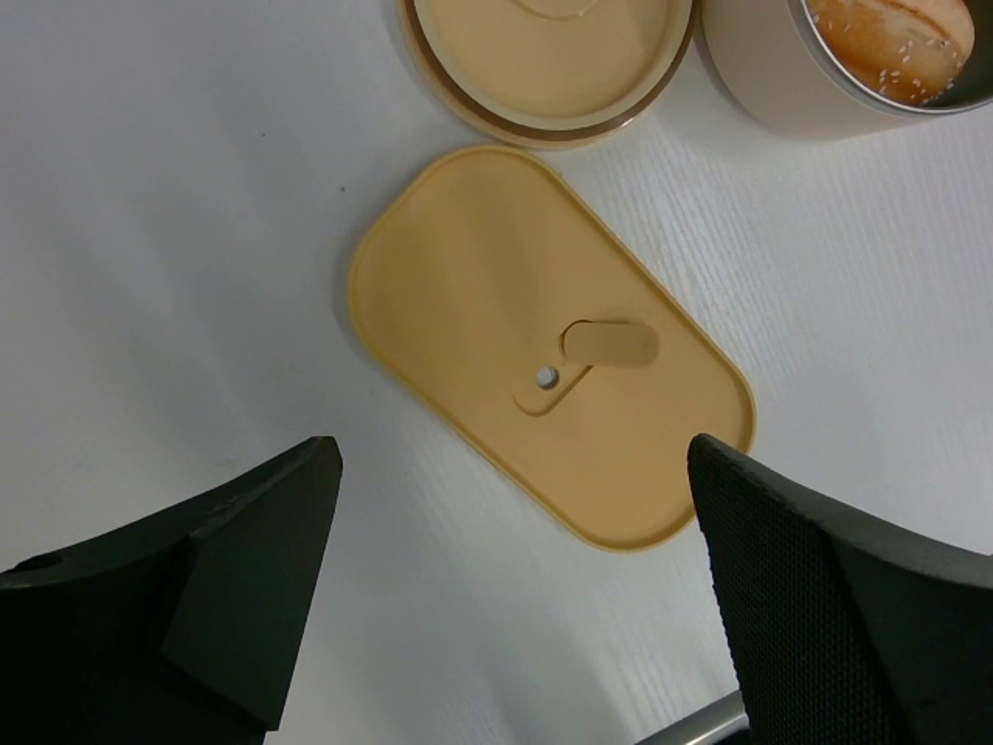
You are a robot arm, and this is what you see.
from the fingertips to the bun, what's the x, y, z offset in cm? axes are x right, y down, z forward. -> [13.2, -12.7, 4.8]
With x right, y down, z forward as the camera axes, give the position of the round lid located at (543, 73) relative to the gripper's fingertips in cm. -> [1.4, -13.3, 8.1]
